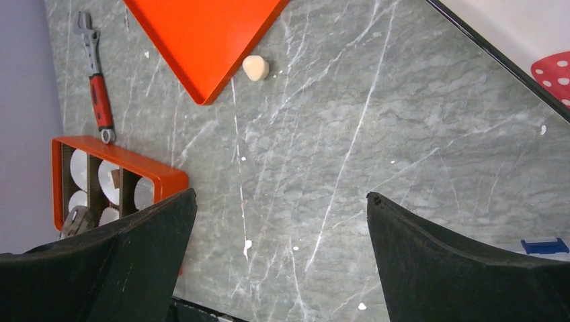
The range from the camera to the surface at column 479, row 180 is 27.8cm.
In the real scene, the surface at column 137, row 62 and the surface at column 298, row 41 are separated by 31.5cm, point to point.
Straight-line distance, the surface at column 141, row 217 to the surface at column 479, row 180: 29.3cm.
Comparing how far the surface at column 298, row 41 and the surface at column 137, row 62 are from the camera, the farther is the surface at column 137, row 62.
Measured point to point, the surface at column 148, row 191 and the surface at column 302, row 269 are 29.4cm apart.
The distance between the lens and the surface at column 442, row 97 is 28.5cm.
